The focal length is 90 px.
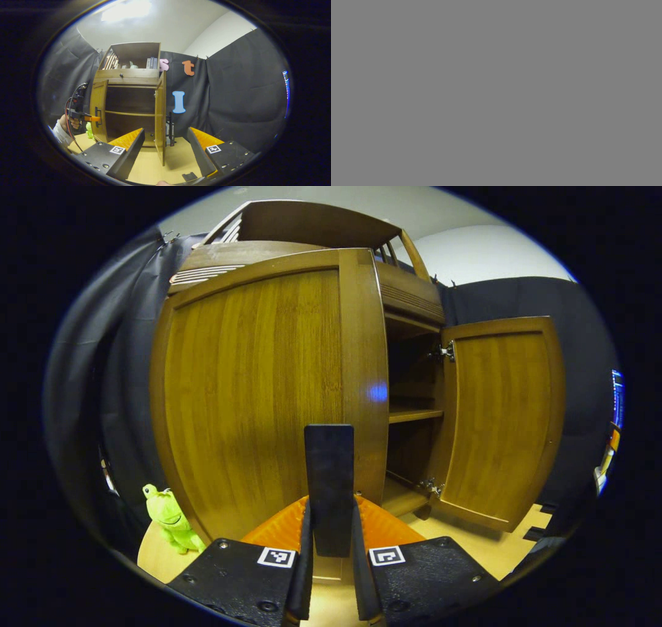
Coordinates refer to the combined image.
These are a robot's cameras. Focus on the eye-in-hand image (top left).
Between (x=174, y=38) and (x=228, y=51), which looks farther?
(x=174, y=38)

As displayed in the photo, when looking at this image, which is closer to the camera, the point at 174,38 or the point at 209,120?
the point at 209,120

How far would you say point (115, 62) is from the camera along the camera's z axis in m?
0.82

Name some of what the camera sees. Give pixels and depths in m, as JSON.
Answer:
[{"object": "shoe cabinet", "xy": [129, 77], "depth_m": 0.567}]

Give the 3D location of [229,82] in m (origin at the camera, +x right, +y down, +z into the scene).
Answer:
(0.753, -0.172, 0.764)

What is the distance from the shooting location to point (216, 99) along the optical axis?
94.7cm

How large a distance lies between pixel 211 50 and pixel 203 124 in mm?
1462

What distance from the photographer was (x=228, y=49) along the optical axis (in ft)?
2.39

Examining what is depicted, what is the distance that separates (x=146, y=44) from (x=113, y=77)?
527 mm

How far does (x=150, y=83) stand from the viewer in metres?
0.59

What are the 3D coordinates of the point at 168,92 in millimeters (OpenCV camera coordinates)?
(30, -30, 1023)

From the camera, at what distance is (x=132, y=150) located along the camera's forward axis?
0.255 ft

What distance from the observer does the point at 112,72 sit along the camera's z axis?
21.34 inches

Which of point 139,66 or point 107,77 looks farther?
point 139,66

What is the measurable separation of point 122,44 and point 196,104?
123.5 centimetres

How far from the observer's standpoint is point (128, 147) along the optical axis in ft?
0.26

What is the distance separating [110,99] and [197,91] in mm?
1128

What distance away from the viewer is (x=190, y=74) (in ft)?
3.71
